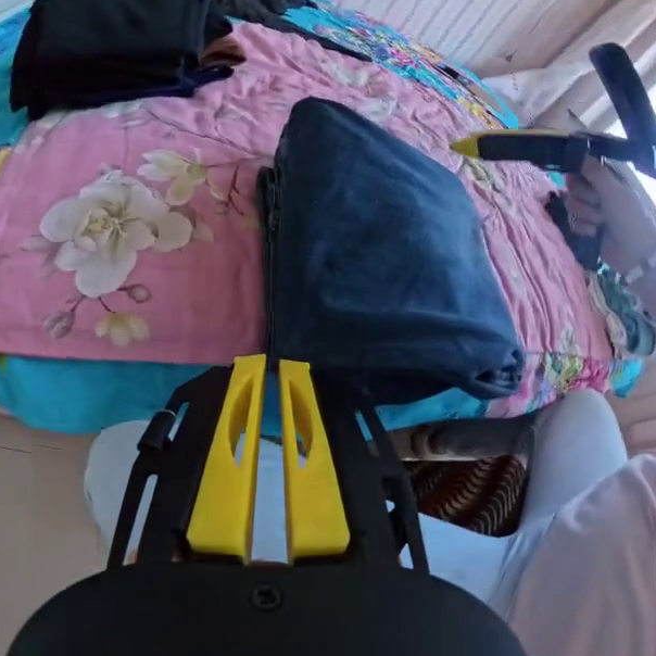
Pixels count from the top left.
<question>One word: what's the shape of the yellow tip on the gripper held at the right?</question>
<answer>Pointed</answer>
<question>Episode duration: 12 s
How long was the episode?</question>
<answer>12 s</answer>
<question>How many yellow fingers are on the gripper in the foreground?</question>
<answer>Two fingers</answer>
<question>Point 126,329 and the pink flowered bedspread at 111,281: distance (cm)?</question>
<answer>5.1 cm</answer>
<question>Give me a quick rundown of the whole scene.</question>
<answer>A bed is covered with a pink floral spread over bright turquoise fabric, with folded dark clothes on top. A person sits beside it, holding a black and yellow gripper at the right. Another gripper with yellow fingers is in the foreground, in front of a folded dark blue garment.</answer>
